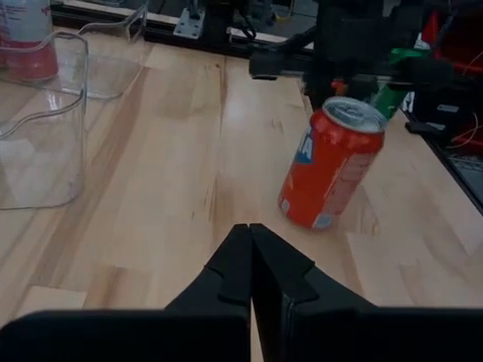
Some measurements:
length estimate for the red can at column 340, row 146 (cm): 12.8
width of the red can at column 340, row 146 in scene (cm): 6.1
the red can at column 340, row 146 depth value (cm): 26.5
